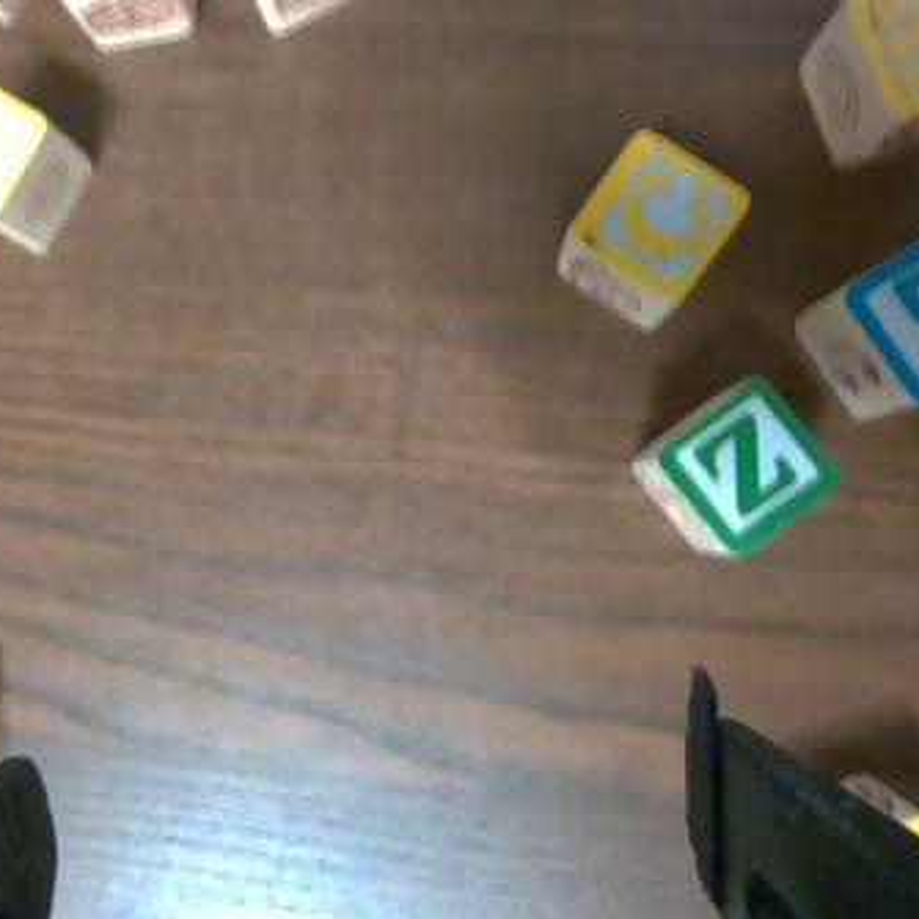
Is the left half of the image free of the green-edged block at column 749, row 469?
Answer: yes
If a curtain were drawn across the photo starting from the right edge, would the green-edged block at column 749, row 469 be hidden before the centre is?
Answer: yes
